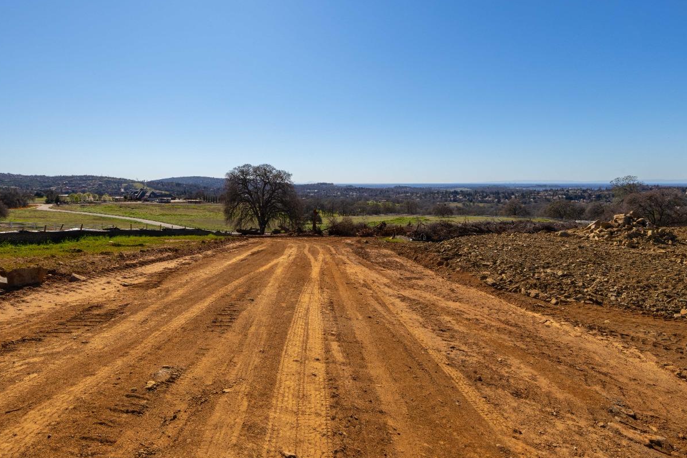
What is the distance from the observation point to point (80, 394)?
500 cm

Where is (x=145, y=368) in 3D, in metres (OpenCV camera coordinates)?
(-3.12, 2.20, 5.95)

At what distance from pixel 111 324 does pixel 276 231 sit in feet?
115

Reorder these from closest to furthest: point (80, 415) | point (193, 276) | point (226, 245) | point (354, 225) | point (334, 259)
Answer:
point (80, 415) → point (193, 276) → point (334, 259) → point (226, 245) → point (354, 225)

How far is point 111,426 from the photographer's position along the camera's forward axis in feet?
14.5

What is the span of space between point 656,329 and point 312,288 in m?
8.72

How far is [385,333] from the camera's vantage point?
868 centimetres

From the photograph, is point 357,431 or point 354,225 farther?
point 354,225

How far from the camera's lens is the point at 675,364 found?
791 cm

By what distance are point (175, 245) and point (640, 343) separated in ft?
65.2

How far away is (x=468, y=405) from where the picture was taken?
5825mm

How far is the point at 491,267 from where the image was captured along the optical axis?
15975mm

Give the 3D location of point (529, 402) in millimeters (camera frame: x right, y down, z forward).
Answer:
(2722, 2576, 6100)

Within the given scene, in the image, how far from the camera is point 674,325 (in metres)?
10.1

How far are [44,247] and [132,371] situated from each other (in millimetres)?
14168

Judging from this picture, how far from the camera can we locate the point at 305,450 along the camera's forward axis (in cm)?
442

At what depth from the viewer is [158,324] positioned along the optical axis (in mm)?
8100

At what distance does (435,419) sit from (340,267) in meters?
11.8

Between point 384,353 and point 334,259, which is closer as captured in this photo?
point 384,353

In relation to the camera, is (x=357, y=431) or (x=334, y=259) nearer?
(x=357, y=431)

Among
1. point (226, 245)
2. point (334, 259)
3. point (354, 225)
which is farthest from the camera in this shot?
point (354, 225)

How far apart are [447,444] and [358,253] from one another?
1694cm

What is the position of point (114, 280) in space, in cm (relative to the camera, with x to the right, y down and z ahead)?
(-713, 160, 1169)
